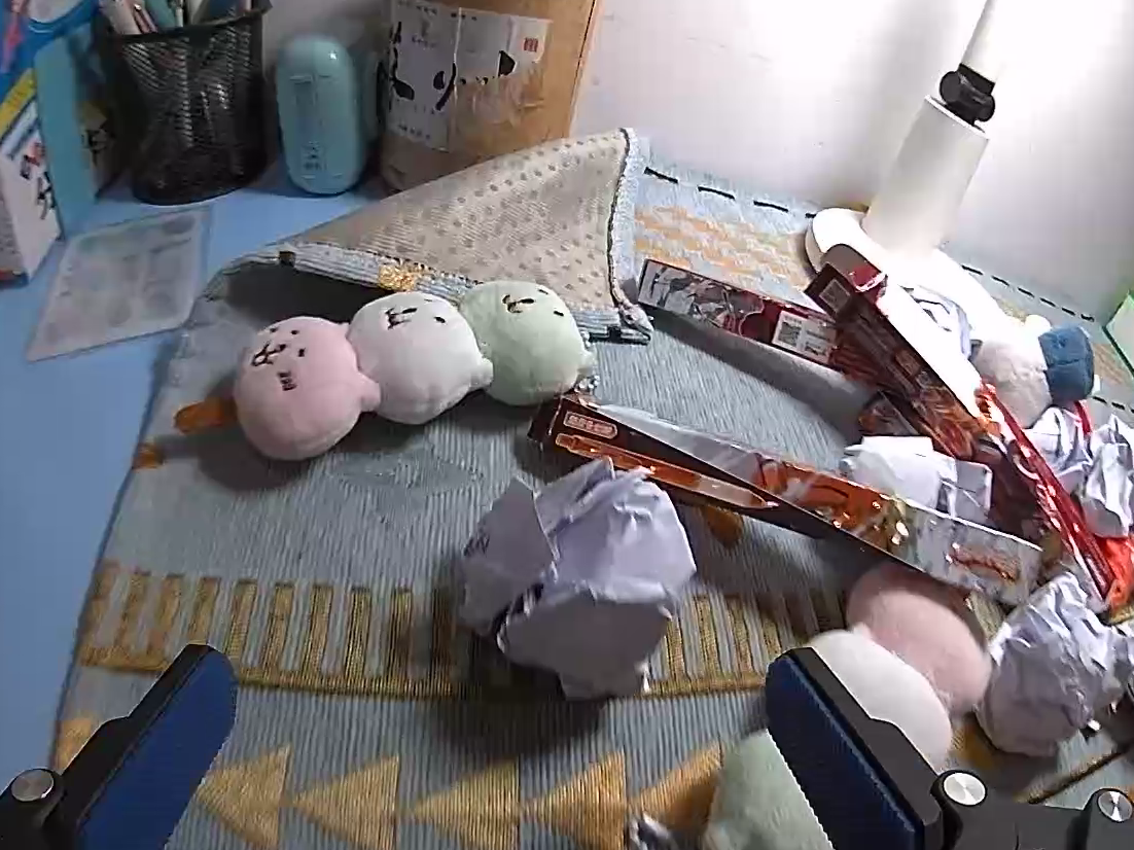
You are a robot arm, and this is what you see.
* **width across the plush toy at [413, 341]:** 0.03 m
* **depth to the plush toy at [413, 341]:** 0.18 m
